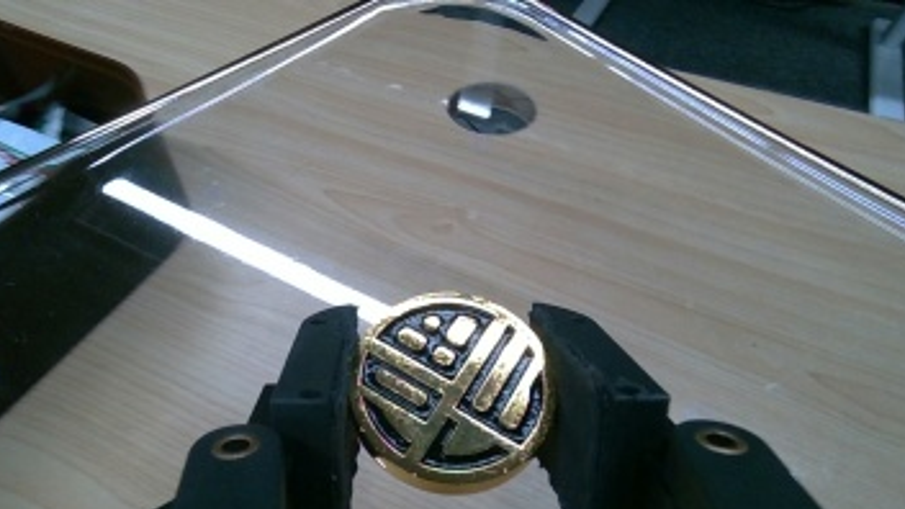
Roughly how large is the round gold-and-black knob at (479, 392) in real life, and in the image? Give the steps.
Real span ≈ 3.0 cm
Opposite edges: (358, 392), (554, 392)
Span in pixels = 554 - 358 = 196 px
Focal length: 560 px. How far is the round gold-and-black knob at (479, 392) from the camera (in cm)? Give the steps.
Distance from the camera = focal length * real span / span in pixels = 560 * 3.0 / 196 = 8.6 cm
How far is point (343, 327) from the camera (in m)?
0.09
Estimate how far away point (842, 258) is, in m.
0.25
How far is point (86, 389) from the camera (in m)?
0.21
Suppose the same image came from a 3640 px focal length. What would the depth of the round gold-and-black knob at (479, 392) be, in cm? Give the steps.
Distance from the camera = focal length * real span / span in pixels = 3640 * 3.0 / 196 = 55.7 cm
